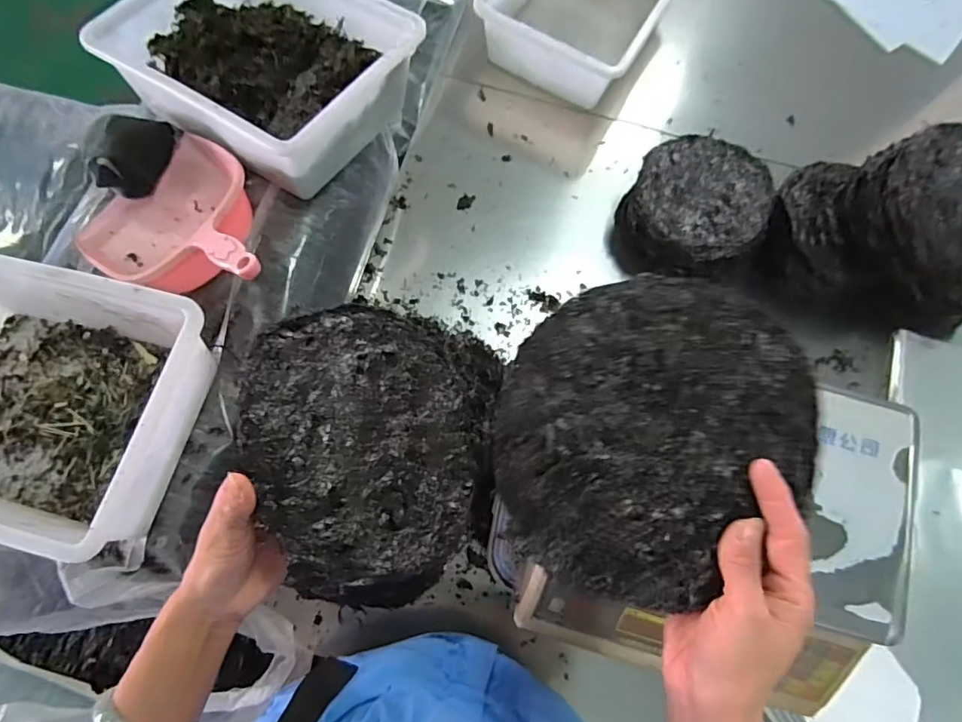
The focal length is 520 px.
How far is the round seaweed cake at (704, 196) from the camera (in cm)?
83.8
